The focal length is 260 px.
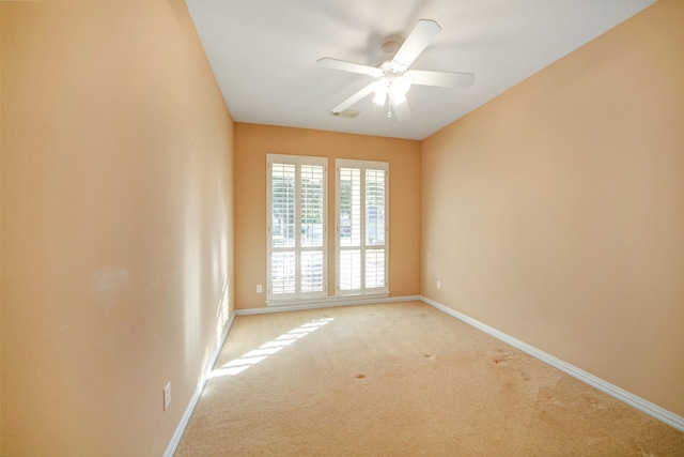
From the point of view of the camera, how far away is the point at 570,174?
219 centimetres

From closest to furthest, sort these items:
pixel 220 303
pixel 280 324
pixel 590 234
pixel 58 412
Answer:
pixel 58 412, pixel 590 234, pixel 220 303, pixel 280 324

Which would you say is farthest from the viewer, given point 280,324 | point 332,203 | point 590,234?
point 332,203

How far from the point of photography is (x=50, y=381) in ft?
2.18

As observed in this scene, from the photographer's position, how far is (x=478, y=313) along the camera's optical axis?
319 centimetres

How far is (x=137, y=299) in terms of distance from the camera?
1091mm

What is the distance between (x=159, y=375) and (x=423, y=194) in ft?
13.2

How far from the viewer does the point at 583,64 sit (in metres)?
2.08

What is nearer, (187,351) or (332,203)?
(187,351)

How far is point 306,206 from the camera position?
150 inches

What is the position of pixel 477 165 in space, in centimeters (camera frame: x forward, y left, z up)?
(322, -171, 80)

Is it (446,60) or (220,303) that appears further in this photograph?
(220,303)

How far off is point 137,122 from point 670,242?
3.08 m

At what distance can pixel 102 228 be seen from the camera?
0.87 meters

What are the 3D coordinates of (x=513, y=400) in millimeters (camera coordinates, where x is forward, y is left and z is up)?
(1877, -1259, -1263)

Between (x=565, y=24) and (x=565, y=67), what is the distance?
0.48 meters

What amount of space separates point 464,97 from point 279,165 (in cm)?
250

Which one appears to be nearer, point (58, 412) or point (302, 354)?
point (58, 412)

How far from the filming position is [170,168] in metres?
1.44

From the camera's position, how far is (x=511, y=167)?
2.76 m

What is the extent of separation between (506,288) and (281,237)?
2897 mm

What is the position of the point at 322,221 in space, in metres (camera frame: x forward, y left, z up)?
(3.89, 0.30, 0.11)

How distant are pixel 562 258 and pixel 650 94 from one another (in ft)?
4.23
